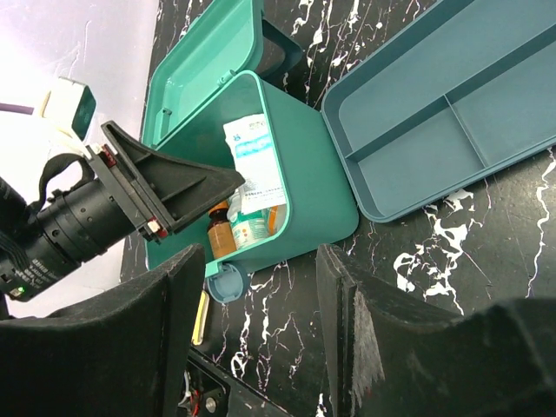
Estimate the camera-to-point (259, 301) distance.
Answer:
43.9 centimeters
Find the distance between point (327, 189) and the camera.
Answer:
31.2 centimeters
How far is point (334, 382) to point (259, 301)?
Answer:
33.9 centimeters
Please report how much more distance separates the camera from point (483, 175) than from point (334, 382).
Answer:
15.1 centimeters
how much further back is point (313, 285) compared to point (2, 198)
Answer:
16.0 centimeters
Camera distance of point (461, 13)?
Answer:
30.1 centimeters
